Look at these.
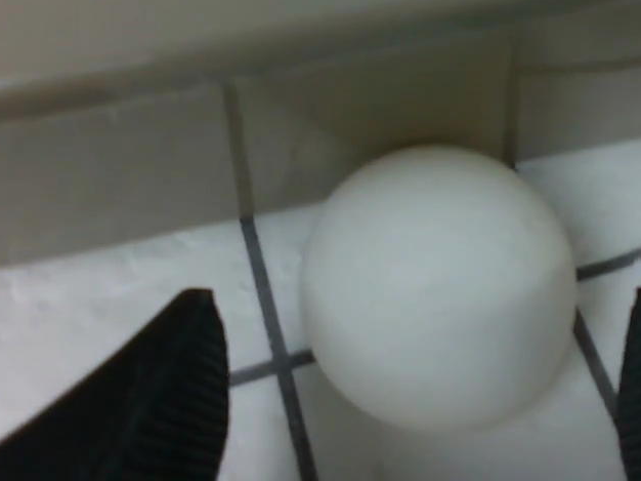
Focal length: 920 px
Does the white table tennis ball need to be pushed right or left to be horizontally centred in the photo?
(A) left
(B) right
A
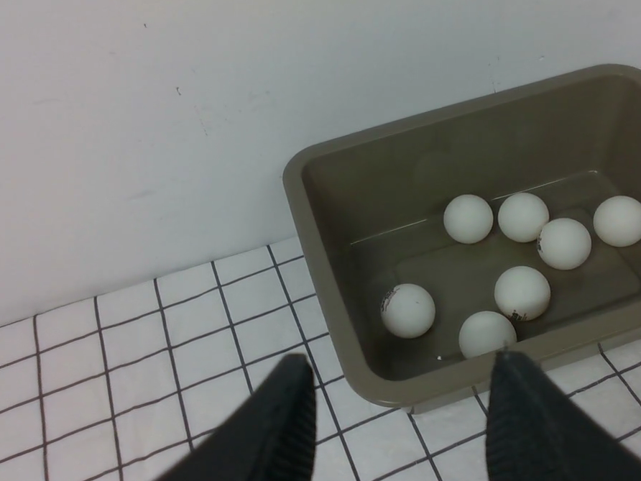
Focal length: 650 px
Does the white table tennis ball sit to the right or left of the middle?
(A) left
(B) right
B
